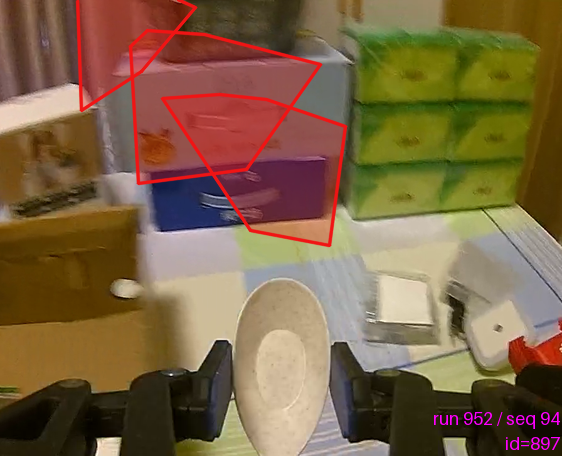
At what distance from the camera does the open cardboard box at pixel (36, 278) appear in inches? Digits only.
16.8
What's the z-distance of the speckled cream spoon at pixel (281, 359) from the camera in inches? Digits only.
6.0
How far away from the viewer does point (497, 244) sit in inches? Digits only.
23.4
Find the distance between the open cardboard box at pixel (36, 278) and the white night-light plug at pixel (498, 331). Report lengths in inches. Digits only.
18.3
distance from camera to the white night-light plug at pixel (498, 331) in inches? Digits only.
16.4
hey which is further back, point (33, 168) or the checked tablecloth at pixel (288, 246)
checked tablecloth at pixel (288, 246)
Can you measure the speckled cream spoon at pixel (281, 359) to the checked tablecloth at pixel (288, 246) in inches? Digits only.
17.2
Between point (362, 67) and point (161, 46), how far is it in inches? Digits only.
9.4
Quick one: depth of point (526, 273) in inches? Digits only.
21.4
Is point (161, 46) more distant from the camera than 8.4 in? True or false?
True.
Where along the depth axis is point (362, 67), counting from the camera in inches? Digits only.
20.7
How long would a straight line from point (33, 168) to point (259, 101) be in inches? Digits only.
10.9
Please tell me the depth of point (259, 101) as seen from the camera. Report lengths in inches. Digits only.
21.2
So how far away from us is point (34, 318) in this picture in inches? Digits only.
17.8
